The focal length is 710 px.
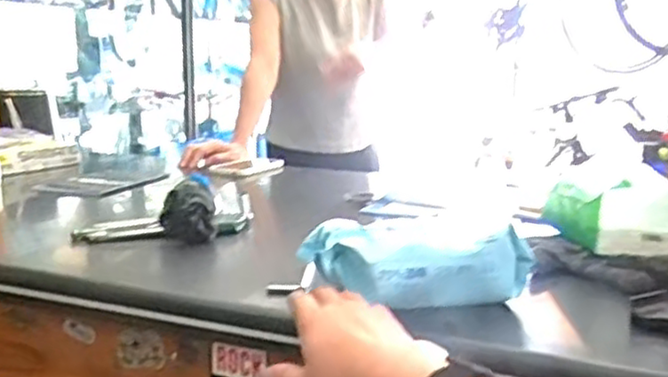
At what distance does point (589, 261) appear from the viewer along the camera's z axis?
2.459ft

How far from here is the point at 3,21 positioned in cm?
257.1

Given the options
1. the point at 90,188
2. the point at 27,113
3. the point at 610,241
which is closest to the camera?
the point at 610,241

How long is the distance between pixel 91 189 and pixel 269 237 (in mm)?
464

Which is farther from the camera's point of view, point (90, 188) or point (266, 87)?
point (266, 87)

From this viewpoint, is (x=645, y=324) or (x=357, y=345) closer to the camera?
(x=357, y=345)

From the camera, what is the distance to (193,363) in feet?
2.356

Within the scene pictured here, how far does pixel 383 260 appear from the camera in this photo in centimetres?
60.3

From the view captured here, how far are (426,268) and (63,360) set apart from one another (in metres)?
0.441

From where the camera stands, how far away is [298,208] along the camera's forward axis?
1.797 m

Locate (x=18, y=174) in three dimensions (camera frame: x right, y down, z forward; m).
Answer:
(-0.598, -0.026, 1.336)

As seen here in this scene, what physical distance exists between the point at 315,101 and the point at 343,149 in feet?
0.523

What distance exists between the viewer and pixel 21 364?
817 millimetres

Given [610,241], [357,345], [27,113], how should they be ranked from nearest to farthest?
[357,345]
[610,241]
[27,113]

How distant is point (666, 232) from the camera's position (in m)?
0.741

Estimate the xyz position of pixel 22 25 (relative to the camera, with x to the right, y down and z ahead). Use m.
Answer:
(-1.166, -0.611, 2.645)

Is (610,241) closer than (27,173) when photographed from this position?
Yes

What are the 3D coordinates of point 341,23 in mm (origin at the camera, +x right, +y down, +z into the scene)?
(20, -437, 1873)

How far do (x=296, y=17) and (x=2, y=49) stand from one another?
1.323 m

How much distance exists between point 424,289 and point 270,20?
1.303 meters

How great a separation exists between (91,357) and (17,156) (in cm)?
76.4

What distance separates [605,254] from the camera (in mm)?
743

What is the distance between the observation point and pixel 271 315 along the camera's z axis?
65.0 cm
